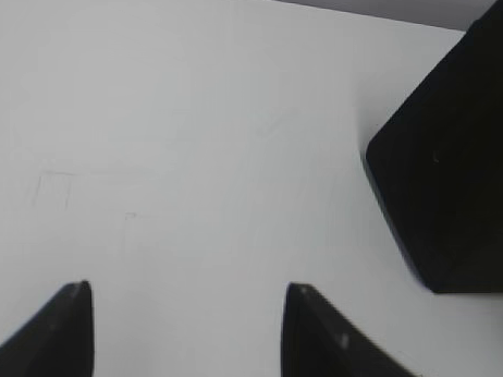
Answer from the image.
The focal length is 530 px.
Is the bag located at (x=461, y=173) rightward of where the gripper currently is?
Yes
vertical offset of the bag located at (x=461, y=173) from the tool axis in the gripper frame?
Down by 5.2 cm
